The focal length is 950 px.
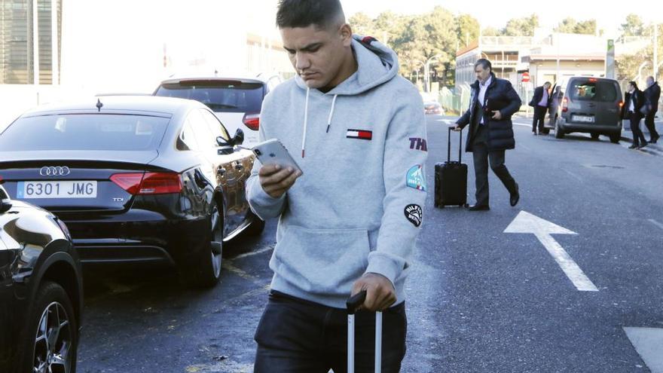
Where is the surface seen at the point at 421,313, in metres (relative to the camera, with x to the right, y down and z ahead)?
(0.62, 0.88, 6.52)

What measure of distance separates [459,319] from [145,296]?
2.32 metres

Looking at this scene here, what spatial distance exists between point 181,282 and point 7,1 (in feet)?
71.5

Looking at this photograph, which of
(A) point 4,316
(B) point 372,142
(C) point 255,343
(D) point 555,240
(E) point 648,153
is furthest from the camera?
(E) point 648,153

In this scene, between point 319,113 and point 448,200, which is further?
point 448,200

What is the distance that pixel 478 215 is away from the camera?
11.3 m

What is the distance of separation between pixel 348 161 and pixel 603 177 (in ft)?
46.6

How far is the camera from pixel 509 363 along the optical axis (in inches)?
211

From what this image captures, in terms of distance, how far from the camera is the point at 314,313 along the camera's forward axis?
9.03 ft

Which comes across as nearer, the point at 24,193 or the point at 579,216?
the point at 24,193

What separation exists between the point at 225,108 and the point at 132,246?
19.2 ft

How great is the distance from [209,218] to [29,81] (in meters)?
22.0

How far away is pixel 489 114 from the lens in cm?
1123

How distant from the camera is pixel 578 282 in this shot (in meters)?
7.55

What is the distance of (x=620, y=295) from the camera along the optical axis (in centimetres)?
712

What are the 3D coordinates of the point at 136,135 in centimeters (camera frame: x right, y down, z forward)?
(-142, -37, 691)

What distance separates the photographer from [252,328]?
6.05 meters

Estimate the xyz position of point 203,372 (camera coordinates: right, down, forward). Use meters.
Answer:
(-0.69, 1.00, 5.12)

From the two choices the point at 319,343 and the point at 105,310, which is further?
the point at 105,310

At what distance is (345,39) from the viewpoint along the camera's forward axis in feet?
9.05

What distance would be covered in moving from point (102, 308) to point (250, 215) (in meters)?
2.73

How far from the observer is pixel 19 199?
20.1ft

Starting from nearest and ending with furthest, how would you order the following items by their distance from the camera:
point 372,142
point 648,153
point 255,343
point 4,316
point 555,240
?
point 372,142 < point 4,316 < point 255,343 < point 555,240 < point 648,153
